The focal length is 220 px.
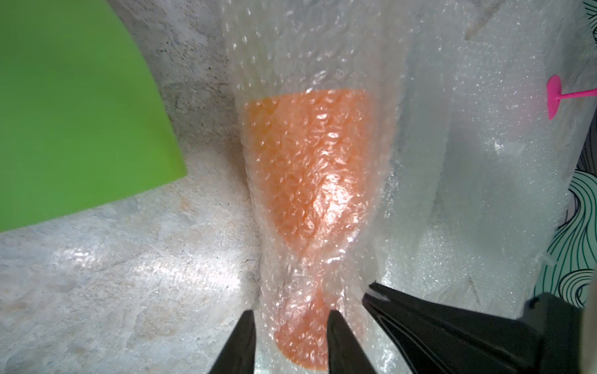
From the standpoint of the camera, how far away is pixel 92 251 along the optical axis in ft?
0.450

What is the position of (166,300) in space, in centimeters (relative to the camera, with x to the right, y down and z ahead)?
(-10.1, 8.1, 16.3)

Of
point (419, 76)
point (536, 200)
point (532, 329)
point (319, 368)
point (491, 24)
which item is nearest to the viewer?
point (532, 329)

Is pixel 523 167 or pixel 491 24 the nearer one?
pixel 491 24

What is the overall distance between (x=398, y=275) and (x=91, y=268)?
0.304 metres

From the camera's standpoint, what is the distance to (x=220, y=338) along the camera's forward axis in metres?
0.187

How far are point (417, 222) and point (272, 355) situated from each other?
22.2 cm

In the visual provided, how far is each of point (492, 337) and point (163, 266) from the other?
0.208m

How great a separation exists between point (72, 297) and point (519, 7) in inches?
22.89

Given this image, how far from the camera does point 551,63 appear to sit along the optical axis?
39.9 centimetres

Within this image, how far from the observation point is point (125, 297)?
15.0 cm

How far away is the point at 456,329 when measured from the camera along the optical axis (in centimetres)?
12.7

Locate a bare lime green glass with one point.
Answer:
[65,111]

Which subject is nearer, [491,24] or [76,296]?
[76,296]

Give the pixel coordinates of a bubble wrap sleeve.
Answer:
(320, 53)

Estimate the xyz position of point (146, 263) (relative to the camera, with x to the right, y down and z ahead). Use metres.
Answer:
(-0.109, 0.051, 0.153)

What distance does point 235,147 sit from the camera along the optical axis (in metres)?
0.170

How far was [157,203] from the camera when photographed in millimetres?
151

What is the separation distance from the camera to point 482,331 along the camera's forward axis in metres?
0.123
